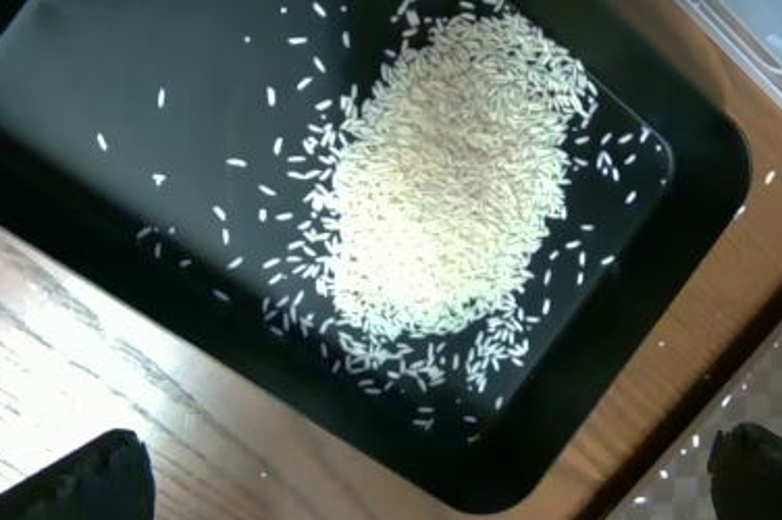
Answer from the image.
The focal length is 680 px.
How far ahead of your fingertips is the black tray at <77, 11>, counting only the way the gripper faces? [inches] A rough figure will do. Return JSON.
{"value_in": 7}
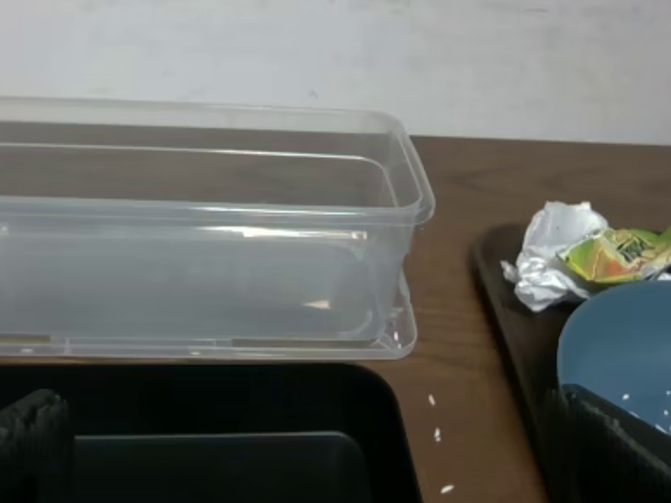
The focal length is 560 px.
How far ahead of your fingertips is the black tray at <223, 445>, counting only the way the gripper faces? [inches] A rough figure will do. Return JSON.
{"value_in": 5}
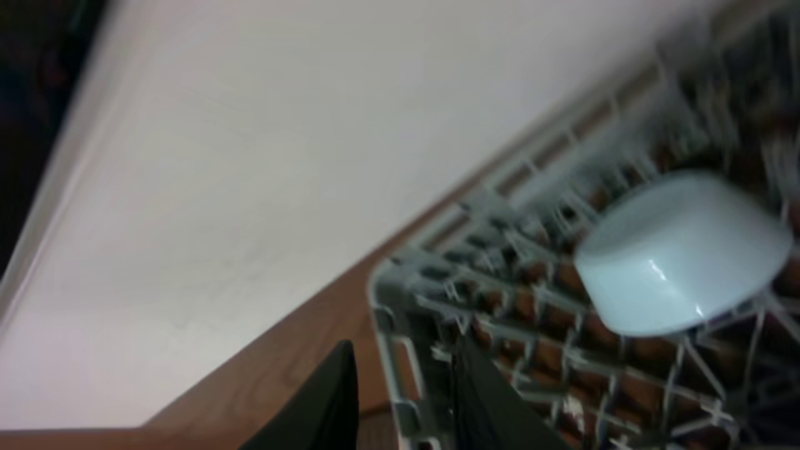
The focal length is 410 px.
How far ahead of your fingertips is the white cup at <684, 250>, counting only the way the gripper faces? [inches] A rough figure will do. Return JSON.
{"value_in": 6}
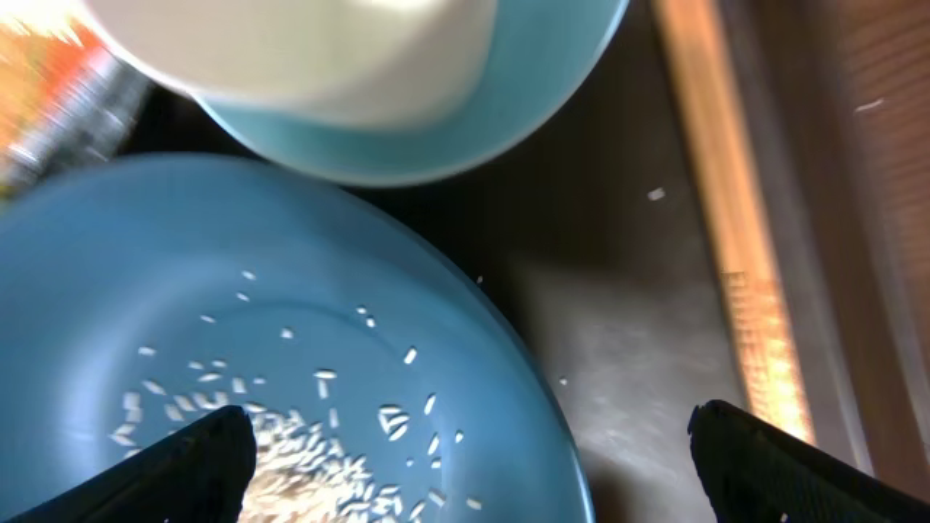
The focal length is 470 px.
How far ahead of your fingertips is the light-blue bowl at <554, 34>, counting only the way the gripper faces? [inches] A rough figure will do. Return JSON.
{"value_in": 3}
